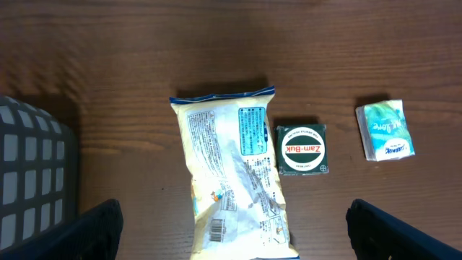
Q: Is a small leftward camera yaw a good way to centre the green Zam-Buk box at pixel column 302, row 145?
A: No.
Q: For the shortest reach from an image edge to the green Zam-Buk box at pixel column 302, row 145, should the arm enter from the right or left edge?
A: Right.
Q: Is the left half of the image free of the part of the grey basket at pixel column 39, row 154?
A: No.
